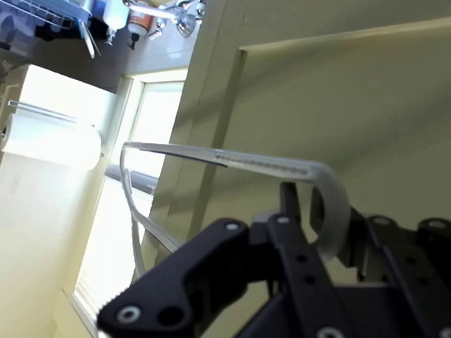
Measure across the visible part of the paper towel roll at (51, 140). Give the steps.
Physical size ≈ 14.9 cm
Opposite edges: (48, 160), (56, 119)
Apparent size = sqrt((56 - 48)^2 + (160 - 119)^2) = 42 px
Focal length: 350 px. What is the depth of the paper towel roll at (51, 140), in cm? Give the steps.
Depth = focal length * physical size / apparent size = 350 * 14.9 / 42 = 124.2 cm
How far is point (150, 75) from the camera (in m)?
1.258
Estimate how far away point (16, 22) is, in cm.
147.7
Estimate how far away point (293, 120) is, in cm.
26.2
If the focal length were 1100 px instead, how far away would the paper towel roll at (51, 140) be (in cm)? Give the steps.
Depth = focal length * physical size / apparent size = 1100 * 14.9 / 42 = 390.2 cm
